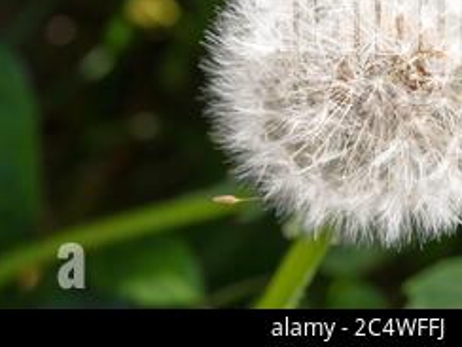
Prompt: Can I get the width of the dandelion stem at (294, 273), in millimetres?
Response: Approximately 5mm.

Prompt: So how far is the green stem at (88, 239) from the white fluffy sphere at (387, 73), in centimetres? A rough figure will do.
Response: Roughly 9cm.

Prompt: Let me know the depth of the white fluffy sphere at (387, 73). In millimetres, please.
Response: I'd estimate 236mm.

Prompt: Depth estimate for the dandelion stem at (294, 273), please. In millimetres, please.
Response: Somewhere near 254mm.

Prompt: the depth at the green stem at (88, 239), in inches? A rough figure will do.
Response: I'd say 12in.

